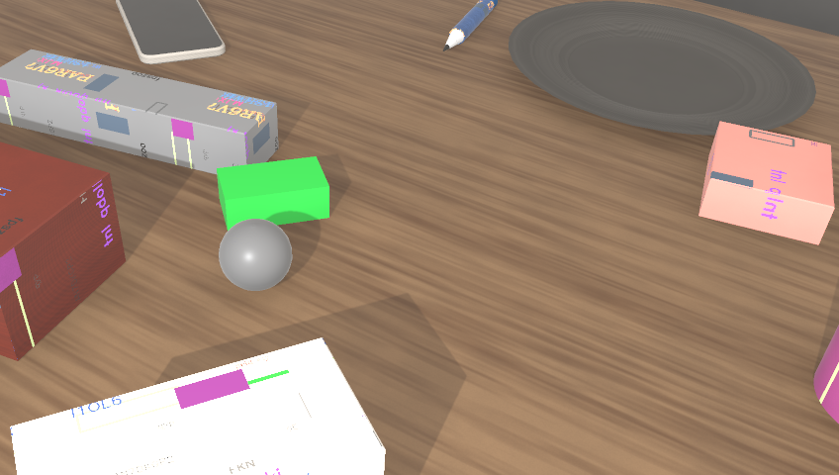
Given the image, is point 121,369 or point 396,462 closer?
point 396,462

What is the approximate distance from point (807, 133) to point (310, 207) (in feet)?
1.316

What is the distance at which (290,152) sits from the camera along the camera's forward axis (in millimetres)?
592

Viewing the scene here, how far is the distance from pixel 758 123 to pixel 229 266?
416mm

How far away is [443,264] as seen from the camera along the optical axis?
19.79 inches

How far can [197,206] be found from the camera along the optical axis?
0.534m

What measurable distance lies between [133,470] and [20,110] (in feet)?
1.261

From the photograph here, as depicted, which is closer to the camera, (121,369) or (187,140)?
(121,369)

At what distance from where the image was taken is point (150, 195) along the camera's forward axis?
1.773ft

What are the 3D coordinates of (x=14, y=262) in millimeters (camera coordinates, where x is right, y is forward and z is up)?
(-190, 398, -12)

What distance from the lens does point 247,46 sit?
0.725 meters

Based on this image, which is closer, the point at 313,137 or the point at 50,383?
the point at 50,383

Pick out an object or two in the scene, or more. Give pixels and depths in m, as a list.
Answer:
- marker (469, 23): 0.760 m
- box (137, 112): 0.554 m

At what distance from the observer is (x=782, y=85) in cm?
70.0

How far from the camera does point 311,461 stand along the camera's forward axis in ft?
0.973

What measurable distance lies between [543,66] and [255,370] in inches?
17.74

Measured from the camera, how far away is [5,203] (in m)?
0.421

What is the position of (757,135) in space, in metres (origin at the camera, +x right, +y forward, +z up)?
(0.236, 0.592, 0.072)
